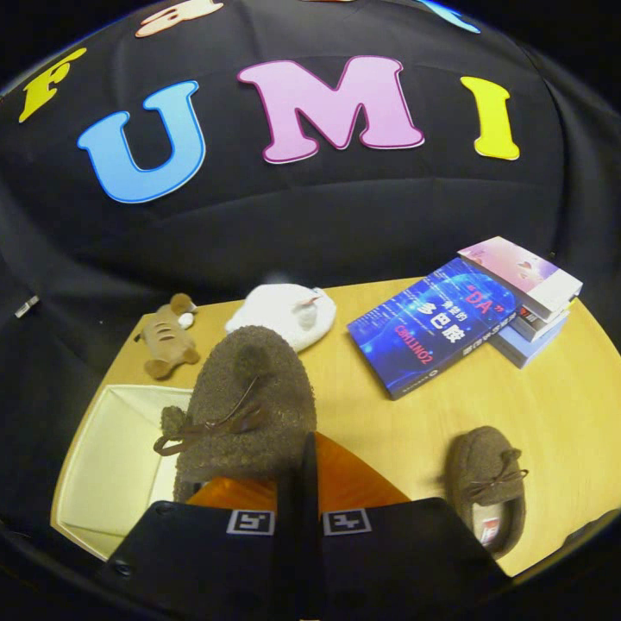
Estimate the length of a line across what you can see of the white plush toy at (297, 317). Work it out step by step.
Real size ≈ 15.6 cm
Opposite edges: (244, 303), (330, 326)
Size in the image = √((330 - 244)² + (326 - 303)²) = 89 px
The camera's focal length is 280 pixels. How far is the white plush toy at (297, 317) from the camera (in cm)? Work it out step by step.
Depth = focal length × real size / size in the image = 280 × 15.6 / 89 = 49.1 cm
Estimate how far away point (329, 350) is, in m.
0.508
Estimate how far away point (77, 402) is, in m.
0.722
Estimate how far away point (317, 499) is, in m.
0.077
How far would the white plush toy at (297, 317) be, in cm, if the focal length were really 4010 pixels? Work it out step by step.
Depth = focal length × real size / size in the image = 4010 × 15.6 / 89 = 702.9 cm
